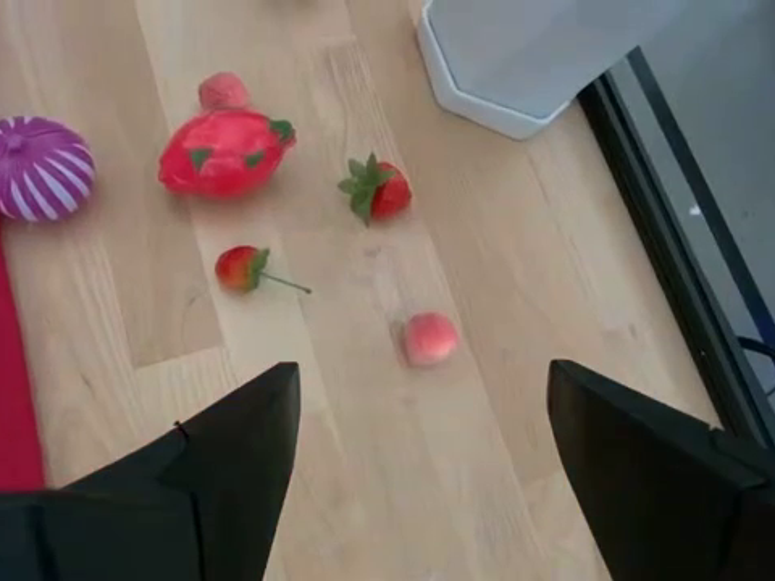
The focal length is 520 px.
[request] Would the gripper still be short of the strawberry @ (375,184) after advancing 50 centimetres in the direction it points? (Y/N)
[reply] N
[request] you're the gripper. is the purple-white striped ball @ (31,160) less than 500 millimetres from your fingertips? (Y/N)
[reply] Y
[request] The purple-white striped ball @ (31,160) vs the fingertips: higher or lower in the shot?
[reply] higher
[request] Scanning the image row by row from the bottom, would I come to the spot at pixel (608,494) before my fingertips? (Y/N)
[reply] Y
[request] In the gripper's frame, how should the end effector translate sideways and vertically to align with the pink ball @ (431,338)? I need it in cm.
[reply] right: 2.3 centimetres; down: 7.2 centimetres
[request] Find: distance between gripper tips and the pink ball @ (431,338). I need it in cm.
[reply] 19.0 centimetres
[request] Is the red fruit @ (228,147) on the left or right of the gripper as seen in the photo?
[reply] left
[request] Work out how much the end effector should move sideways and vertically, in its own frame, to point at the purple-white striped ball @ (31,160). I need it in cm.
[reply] left: 17.6 centimetres; up: 2.8 centimetres
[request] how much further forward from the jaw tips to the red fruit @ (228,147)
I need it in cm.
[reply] 18.8 centimetres
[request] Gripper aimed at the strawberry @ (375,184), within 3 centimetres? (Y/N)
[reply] Y
